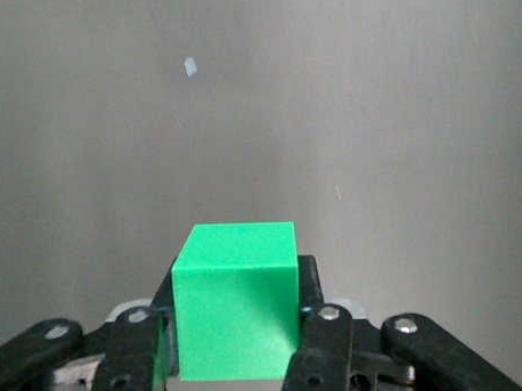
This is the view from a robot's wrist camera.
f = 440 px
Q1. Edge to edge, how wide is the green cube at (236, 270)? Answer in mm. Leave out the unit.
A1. 34

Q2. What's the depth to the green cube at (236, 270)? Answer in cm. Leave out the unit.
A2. 12.0

